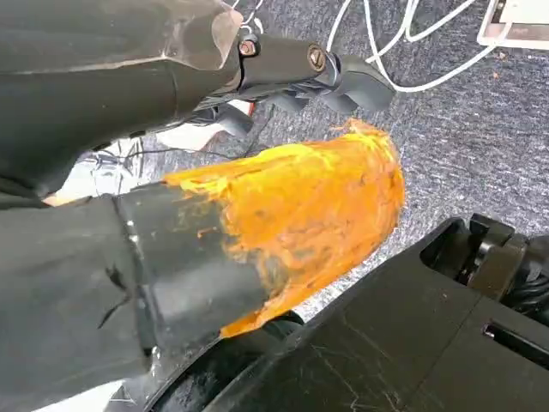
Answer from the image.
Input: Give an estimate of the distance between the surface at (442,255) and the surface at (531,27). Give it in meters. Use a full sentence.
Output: As the crow flies, the surface at (442,255) to the surface at (531,27) is 0.489 meters.
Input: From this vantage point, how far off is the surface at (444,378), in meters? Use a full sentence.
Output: The surface at (444,378) appears at a camera distance of 0.122 meters.
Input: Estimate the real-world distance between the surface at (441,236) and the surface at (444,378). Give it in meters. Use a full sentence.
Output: The distance separating the surface at (441,236) and the surface at (444,378) is roughly 0.097 meters.
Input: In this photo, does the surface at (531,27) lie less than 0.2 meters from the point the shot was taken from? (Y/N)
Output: N
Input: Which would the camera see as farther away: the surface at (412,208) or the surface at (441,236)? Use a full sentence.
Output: Of the surface at (412,208) and the surface at (441,236), the more remote from the camera is the surface at (412,208).
